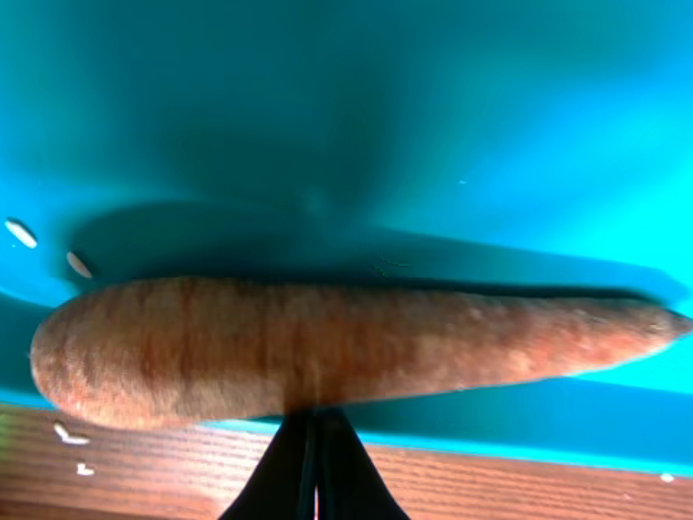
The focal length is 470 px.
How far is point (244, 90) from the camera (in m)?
0.07
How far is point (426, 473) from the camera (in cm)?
15.0
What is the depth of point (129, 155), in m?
0.08
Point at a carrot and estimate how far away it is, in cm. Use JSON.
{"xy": [173, 351], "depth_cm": 7.6}
